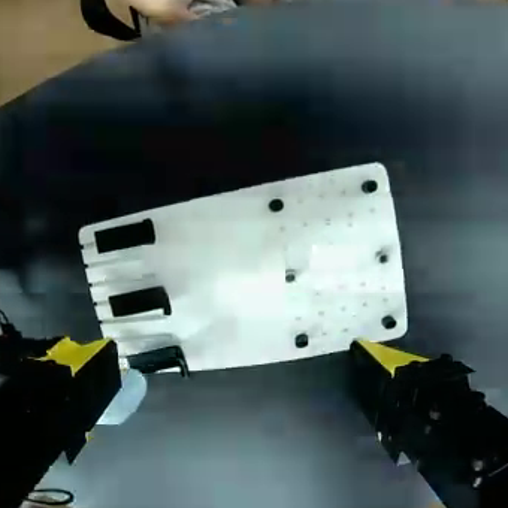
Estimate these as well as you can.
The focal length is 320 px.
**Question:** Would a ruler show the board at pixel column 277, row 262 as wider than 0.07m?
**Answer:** yes

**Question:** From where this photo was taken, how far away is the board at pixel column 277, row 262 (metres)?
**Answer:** Along the camera's viewing axis, the board at pixel column 277, row 262 is 0.266m out.

